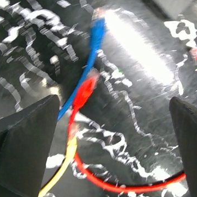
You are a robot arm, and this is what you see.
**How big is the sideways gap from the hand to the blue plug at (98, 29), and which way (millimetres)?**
Lining my fingers up with the blue plug at (98, 29) takes a sideways move of 18 millimetres left.

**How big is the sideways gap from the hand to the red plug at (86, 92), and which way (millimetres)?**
Lining my fingers up with the red plug at (86, 92) takes a sideways move of 32 millimetres left.

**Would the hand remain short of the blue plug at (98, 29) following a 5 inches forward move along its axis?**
no

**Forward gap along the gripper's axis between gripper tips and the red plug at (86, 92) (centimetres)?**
Along the tool axis, the red plug at (86, 92) sits beyond the tool tip by 5.6 centimetres.

